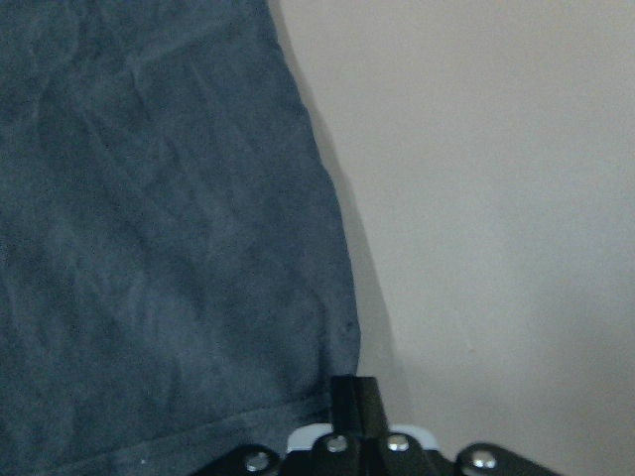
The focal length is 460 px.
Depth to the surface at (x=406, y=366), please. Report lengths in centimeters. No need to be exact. About 17 cm.
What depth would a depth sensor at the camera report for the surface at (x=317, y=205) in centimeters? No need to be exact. About 18 cm.
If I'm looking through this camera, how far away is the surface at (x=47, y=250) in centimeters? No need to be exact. About 18 cm.
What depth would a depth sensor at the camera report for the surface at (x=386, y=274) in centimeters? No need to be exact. About 18 cm.
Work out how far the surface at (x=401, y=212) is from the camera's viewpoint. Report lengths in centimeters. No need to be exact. About 18 cm.
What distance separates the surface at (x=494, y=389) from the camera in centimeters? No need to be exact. About 16 cm.
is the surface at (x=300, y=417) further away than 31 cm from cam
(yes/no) No.
